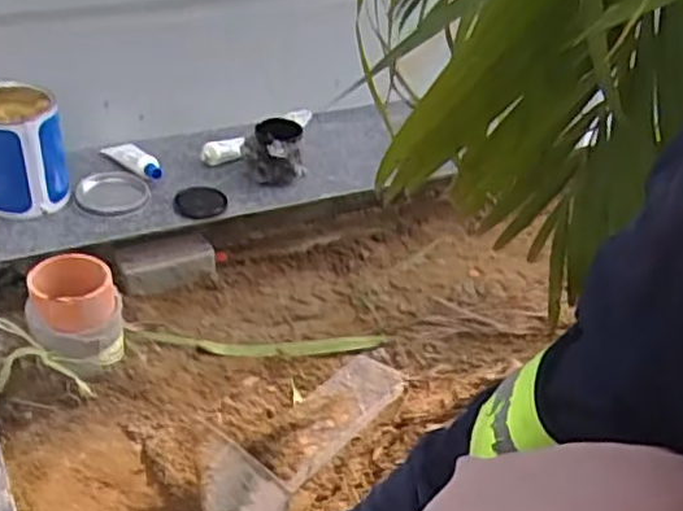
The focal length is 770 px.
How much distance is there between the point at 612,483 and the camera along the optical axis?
22.5 centimetres

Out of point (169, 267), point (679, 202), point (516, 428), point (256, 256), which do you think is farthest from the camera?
point (256, 256)

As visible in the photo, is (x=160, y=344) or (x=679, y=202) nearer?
(x=679, y=202)

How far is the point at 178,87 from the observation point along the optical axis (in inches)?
46.95

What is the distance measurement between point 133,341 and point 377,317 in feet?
1.026

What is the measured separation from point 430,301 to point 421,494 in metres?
0.684

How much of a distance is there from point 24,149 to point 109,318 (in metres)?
0.224

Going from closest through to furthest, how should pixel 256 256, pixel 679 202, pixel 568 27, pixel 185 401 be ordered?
pixel 679 202, pixel 568 27, pixel 185 401, pixel 256 256

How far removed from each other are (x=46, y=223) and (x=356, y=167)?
1.361 ft

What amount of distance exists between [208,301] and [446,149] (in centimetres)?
62.8

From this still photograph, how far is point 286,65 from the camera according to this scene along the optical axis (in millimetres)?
1245

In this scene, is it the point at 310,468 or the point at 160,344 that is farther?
the point at 160,344

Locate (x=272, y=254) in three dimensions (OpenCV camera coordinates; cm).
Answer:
(-9.8, 0.3, 107.9)

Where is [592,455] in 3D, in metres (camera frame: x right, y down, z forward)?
(0.081, 0.065, 0.245)

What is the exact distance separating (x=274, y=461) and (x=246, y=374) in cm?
15.8

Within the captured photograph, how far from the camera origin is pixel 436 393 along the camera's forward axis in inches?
31.54

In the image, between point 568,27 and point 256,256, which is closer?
point 568,27

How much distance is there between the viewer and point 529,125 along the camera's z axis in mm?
393

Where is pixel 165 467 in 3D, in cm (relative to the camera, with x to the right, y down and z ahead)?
(-17.3, 20.9, 72.9)

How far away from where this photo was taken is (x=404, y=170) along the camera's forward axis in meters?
0.402

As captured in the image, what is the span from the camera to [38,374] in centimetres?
82.5

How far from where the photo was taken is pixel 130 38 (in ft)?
3.482

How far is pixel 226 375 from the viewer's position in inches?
34.28
